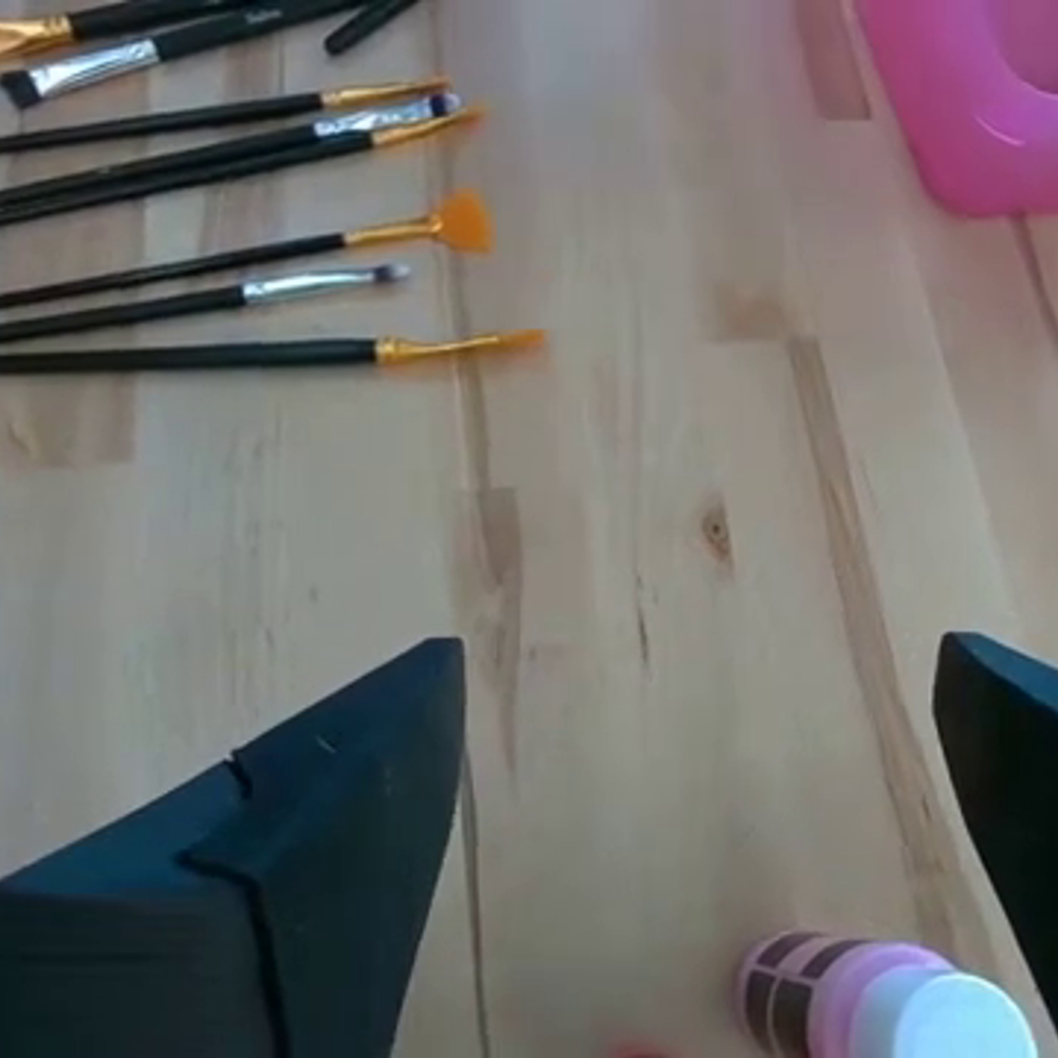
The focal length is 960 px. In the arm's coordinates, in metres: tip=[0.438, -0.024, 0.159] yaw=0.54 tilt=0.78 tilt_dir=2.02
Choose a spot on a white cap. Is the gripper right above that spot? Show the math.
White cap: pixel (874, 1006)
Going straight down, the gripper lands at: (611, 830)
Gap right in the image ~ 0.042 m
Gap up in the image ~ -0.038 m
Image right, in the arm's axes = (cos(yaw), sin(yaw)) = (cos(0.54), sin(0.54)) = (0.858, 0.514)
Image up, in the arm's axes = (-sin(yaw), cos(yaw)) = (-0.514, 0.858)
Move = gap right * image right + gap up * image up = 0.042 * (0.858, 0.514) + (-0.038) * (-0.514, 0.858) = (0.056, -0.011) m
New position = tip + move = (0.438, -0.024) + (0.056, -0.011) = (0.494, -0.035) m
Distance to move = sqrt(0.056**2 + (-0.011)**2) = 0.057 m
Lined up (within 0.02 m)? 0.057 >= 0.02, so no
